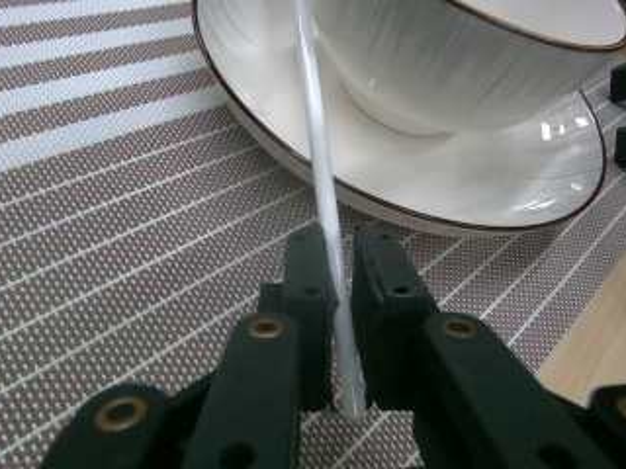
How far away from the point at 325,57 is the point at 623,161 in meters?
0.17

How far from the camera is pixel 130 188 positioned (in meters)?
0.14

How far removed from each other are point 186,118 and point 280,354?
0.12 meters

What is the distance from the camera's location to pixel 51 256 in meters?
0.12

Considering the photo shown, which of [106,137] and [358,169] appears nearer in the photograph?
[106,137]

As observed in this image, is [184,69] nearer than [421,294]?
No

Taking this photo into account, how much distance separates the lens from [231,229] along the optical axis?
141 mm

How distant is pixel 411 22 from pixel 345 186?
0.05m

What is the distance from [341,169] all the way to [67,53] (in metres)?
0.12

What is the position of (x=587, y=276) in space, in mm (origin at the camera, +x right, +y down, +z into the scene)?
(117, 18, 184)

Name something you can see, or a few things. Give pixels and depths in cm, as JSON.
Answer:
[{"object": "white ribbed bowl", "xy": [470, 59], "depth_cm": 12.2}, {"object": "striped woven placemat", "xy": [59, 225], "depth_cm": 12.3}, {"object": "thin white plastic spoon handle", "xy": [319, 167], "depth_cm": 11.2}]

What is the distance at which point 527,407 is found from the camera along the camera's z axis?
54mm

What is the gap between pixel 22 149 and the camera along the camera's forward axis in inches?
5.23

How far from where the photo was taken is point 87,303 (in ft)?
0.37

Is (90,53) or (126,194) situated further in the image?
(90,53)

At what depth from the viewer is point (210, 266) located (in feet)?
0.43

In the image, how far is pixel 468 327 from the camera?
0.234 ft

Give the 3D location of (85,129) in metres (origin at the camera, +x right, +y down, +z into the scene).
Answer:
(-0.079, -0.036, 0.144)
